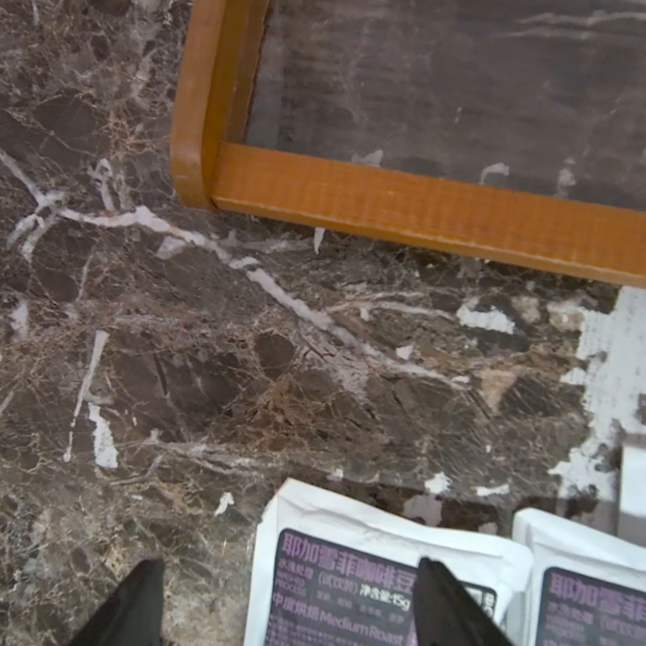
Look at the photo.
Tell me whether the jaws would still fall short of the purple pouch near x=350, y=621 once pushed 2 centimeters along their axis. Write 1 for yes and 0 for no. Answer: 1
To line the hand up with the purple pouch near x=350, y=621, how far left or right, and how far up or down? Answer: right by 2.4 centimeters, then down by 6.7 centimeters
